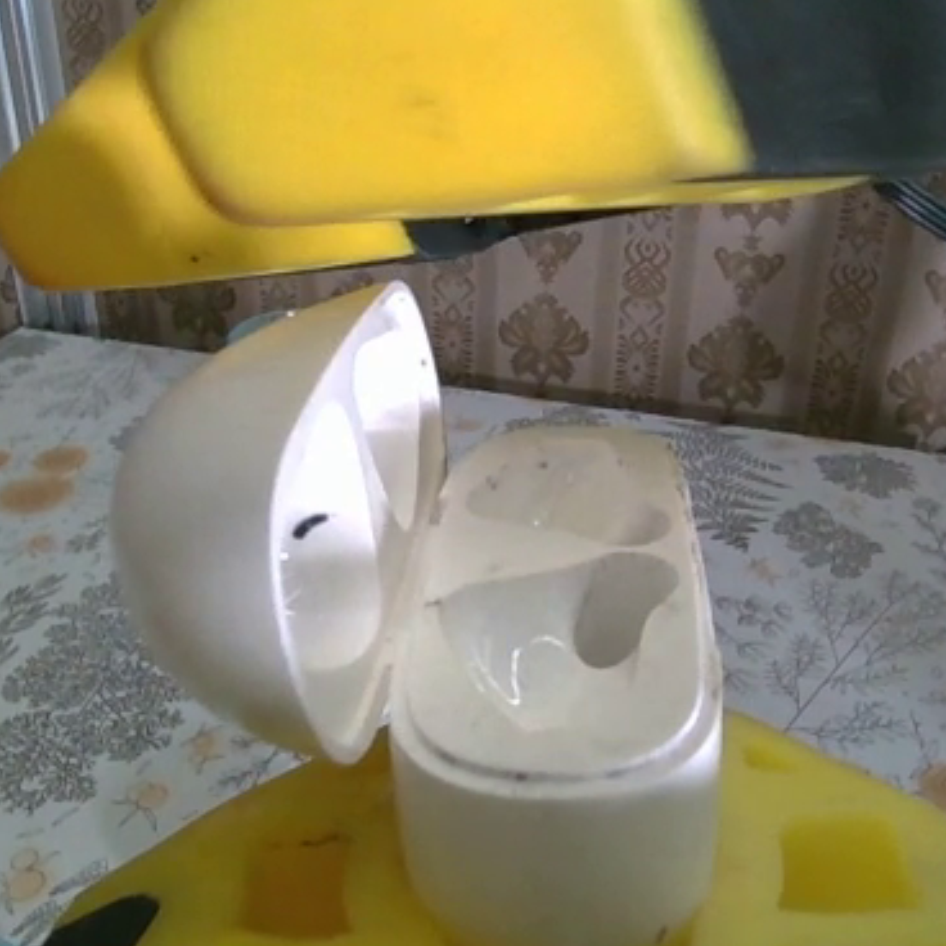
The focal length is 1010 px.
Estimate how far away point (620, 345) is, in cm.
73.1
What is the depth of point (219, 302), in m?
0.789
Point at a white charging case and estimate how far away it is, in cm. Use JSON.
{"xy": [515, 607], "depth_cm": 6.5}
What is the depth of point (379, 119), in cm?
6.8
